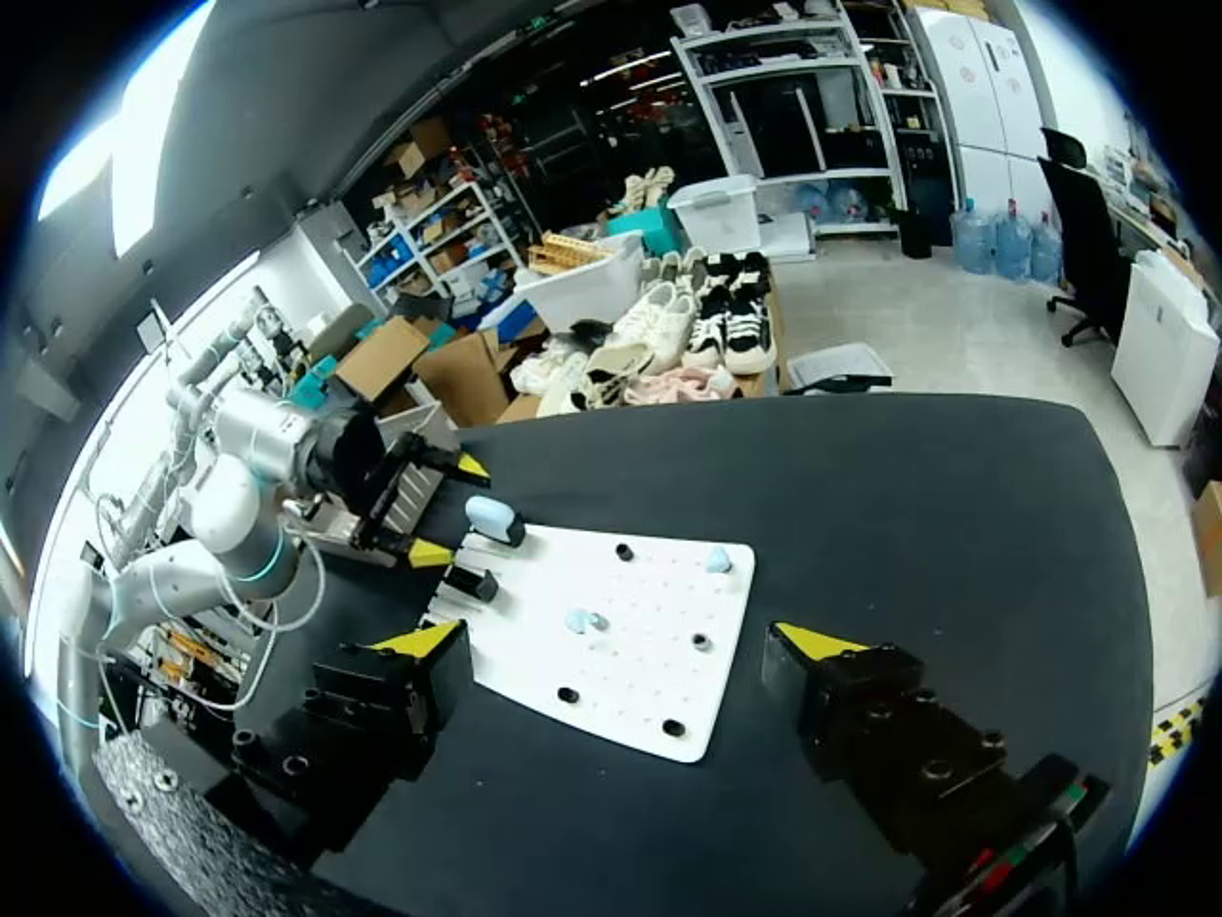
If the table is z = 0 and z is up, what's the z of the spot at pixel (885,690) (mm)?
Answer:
Around 184 millimeters
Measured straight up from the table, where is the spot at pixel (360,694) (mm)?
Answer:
Around 220 millimeters
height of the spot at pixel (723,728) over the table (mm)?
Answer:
Around 0 millimeters
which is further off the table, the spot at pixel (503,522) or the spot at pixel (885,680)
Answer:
The spot at pixel (885,680)
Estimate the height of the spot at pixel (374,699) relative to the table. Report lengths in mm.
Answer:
Around 219 millimeters
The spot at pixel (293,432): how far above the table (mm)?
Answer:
Around 212 millimeters
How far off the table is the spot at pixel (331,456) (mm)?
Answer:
Around 181 millimeters
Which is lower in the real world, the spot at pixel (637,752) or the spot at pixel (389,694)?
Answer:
The spot at pixel (637,752)
